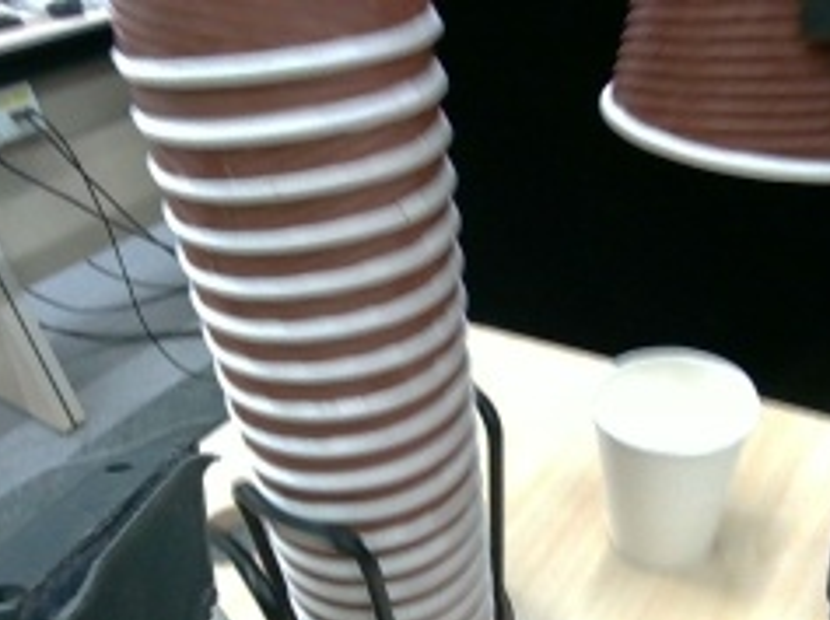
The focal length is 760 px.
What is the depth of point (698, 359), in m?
0.373
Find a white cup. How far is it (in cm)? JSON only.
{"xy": [677, 397], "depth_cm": 38.1}
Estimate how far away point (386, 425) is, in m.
0.241
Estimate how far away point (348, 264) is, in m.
0.207
